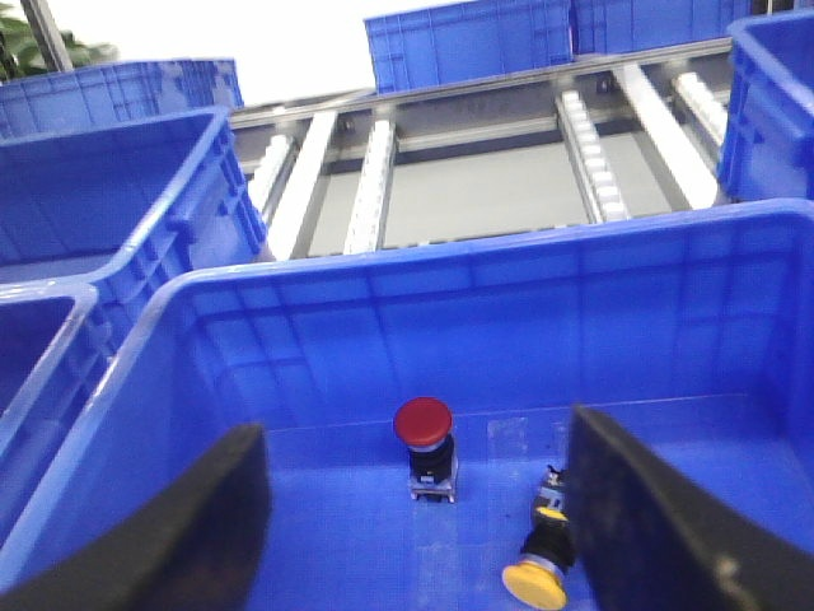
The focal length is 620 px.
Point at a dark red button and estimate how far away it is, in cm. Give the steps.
Pixel: (422, 423)
Endpoints: (394, 421), (452, 421)
Apparent size = 452 - 394 = 58 px
True size: about 3.7 cm
Distance = focal length * true size / apparent size = 620 * 3.7 / 58 = 39.6 cm
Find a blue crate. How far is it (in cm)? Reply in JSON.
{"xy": [120, 209], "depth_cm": 76.5}
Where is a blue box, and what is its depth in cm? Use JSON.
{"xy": [612, 26], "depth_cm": 148.7}
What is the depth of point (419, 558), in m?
0.407
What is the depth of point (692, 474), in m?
0.419
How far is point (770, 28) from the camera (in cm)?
60.0
